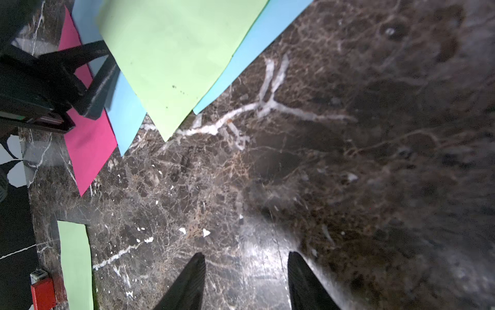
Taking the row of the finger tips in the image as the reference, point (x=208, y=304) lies below it.
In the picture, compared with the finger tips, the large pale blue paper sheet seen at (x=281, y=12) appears higher.
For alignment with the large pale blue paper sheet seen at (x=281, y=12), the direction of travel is right.
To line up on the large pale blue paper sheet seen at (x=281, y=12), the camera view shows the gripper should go up.
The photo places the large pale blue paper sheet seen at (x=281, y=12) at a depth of 0.098 m.
